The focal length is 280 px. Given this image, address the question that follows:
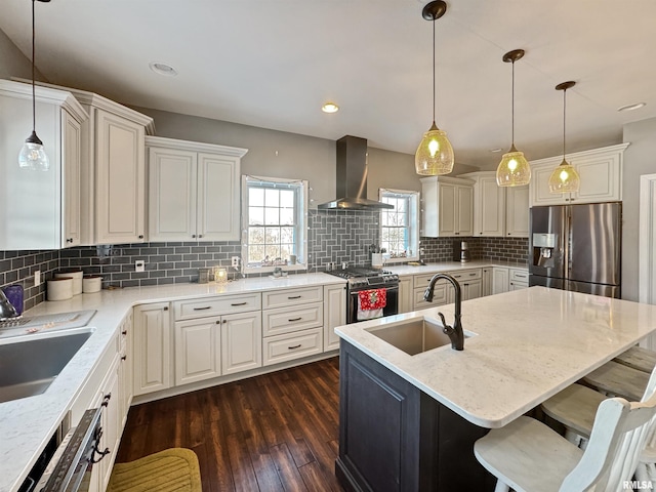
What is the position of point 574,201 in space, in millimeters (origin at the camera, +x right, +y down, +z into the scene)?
(3068, -555, 3523)

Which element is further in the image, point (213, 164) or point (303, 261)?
point (303, 261)

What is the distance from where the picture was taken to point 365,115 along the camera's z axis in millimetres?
2973

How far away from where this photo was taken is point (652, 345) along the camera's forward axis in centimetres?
298

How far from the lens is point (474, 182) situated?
479 centimetres

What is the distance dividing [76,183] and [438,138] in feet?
7.83

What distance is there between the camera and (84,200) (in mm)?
2041

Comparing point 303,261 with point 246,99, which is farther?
point 303,261

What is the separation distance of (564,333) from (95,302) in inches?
123

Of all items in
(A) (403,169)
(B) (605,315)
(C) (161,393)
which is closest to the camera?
(B) (605,315)

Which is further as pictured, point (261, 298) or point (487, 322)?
point (261, 298)

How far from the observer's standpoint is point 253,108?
9.18 ft

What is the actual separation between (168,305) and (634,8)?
3.57m

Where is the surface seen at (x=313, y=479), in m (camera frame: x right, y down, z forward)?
(-0.09, 1.39, 1.69)

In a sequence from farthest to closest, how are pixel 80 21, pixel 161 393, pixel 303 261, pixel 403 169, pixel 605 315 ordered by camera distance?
pixel 403 169 > pixel 303 261 > pixel 161 393 > pixel 605 315 > pixel 80 21

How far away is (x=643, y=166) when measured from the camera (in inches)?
120

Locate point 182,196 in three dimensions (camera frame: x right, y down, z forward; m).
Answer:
(-1.38, -0.47, 2.69)

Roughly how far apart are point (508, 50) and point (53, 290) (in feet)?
12.1

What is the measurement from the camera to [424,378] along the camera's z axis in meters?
1.10

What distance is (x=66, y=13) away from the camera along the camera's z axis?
1580mm

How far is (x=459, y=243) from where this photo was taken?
5.18m

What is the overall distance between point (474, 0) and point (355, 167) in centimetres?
228

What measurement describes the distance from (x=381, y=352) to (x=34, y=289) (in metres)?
2.43
